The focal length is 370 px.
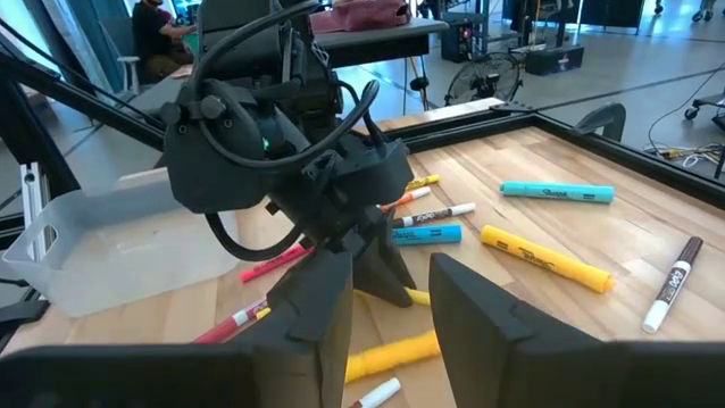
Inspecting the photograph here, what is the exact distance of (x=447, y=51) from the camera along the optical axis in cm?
461.0

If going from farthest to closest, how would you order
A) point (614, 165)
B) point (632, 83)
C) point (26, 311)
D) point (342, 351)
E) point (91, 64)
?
point (91, 64) > point (632, 83) > point (614, 165) > point (26, 311) > point (342, 351)

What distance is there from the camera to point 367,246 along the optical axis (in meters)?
0.289

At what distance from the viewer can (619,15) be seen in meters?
4.431

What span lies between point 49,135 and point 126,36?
14.666 ft

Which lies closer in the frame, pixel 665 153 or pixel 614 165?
pixel 614 165

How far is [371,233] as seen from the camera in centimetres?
30.4

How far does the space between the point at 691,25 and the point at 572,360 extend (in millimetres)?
6564

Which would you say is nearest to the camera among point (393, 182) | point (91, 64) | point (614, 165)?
point (393, 182)

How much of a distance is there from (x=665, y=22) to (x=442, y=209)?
606.8 centimetres

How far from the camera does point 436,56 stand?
15.362ft

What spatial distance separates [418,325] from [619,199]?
298mm

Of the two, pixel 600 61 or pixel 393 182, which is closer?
pixel 393 182

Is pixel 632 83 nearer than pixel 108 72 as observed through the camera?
Yes

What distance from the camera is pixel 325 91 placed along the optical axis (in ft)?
1.627

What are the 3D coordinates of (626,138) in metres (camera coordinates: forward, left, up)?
(2.396, -1.723, 0.429)

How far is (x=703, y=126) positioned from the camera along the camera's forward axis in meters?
2.374

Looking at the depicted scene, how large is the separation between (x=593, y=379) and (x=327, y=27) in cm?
98.8

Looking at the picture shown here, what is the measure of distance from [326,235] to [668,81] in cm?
406.3

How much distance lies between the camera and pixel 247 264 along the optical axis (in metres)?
0.402

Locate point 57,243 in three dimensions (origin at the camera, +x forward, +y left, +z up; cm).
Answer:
(39.3, 33.1, -4.3)

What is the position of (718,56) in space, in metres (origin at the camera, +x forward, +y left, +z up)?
(3.556, -3.422, 1.418)

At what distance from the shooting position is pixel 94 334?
1.107 feet
